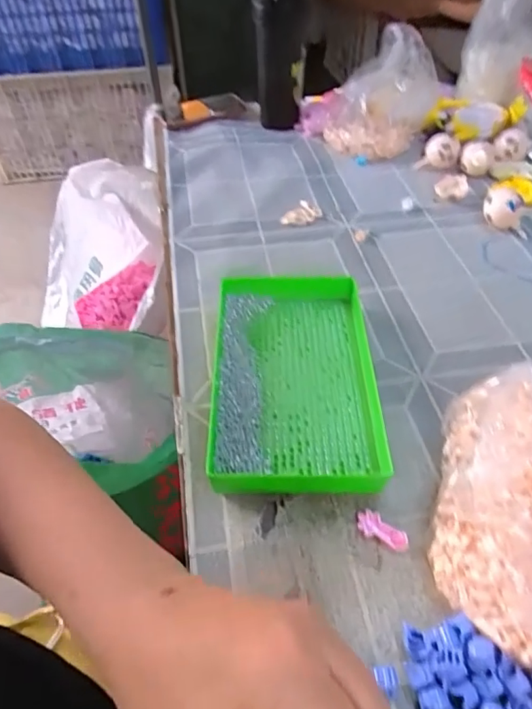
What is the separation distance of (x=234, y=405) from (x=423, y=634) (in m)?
0.230

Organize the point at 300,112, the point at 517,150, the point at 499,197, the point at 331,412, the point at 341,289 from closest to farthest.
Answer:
the point at 331,412 < the point at 341,289 < the point at 499,197 < the point at 517,150 < the point at 300,112

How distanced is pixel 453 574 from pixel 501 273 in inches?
16.11

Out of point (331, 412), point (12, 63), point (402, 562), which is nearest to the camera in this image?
point (402, 562)

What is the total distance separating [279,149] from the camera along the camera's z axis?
833 millimetres

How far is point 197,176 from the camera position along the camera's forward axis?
29.80 inches

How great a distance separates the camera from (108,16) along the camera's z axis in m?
1.868

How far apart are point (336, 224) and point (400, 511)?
1.343 feet

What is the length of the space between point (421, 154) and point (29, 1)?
167.6 cm

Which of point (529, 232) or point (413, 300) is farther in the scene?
point (529, 232)

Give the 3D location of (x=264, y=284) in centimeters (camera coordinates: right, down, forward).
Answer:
(-0.2, -7.7, 55.6)

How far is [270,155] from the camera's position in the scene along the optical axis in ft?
2.704

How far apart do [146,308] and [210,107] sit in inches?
15.84

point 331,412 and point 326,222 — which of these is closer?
point 331,412

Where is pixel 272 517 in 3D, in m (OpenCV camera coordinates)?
(0.005, 0.131, 0.406)

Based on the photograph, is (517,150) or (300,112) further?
(300,112)

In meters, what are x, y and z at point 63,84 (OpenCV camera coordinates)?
(-0.813, -1.087, 2.017)

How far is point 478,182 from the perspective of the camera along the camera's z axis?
77.6cm

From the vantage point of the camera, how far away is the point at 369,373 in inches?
19.67

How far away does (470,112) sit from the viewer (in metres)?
0.868

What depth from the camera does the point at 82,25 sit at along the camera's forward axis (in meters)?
1.775

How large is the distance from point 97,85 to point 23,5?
1.113 ft

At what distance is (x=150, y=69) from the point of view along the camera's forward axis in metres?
1.932
